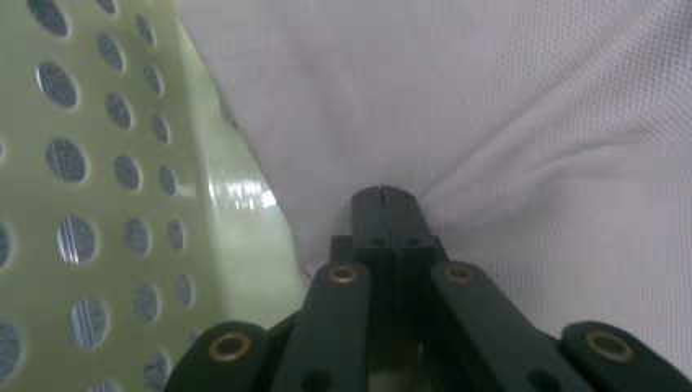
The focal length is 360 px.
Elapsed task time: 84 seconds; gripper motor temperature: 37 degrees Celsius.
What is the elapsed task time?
84 seconds

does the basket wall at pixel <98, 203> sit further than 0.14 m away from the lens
no

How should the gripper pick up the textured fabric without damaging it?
Pinch a fold gently and lift slowly.

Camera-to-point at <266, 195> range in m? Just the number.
0.117

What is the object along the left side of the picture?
It is a pale green plastic basket with round holes in its wall.

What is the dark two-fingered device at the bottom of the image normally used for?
It is normally used for grasping and holding objects.

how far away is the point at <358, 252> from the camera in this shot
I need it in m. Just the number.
0.078

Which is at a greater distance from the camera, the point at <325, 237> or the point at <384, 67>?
point at <384, 67>

